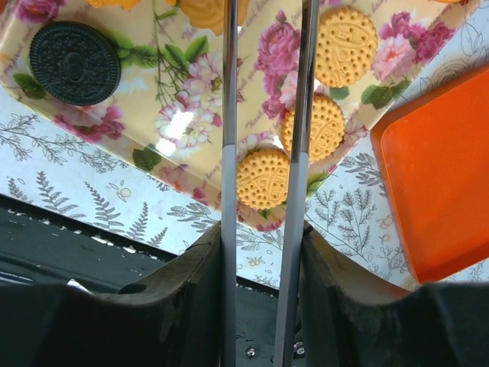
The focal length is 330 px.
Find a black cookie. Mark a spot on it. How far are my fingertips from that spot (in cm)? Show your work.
Where the fingertips would meet: at (262, 228), depth: about 14.9 cm
Black cookie: at (76, 68), depth: about 18.7 cm
Ahead = object depth - fingertip depth = 18.7 - 14.9 = 3.8 cm
Right of the fingertips: about -10.7 cm
Down from the fingertips: about -8.6 cm
Straight-line distance = sqrt(ahead^2 + right^2 + down^2) = sqrt(3.8^2 + (-10.7)^2 + (-8.6)^2) = 14.2 cm
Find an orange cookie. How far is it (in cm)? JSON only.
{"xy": [327, 118], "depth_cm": 23.5}
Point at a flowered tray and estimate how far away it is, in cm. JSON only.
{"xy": [157, 124], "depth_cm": 22.3}
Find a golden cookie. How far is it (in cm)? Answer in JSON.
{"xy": [262, 171], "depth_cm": 24.4}
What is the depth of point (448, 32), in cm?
22.2
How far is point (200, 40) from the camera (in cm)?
20.3
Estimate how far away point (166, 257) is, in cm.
28.3
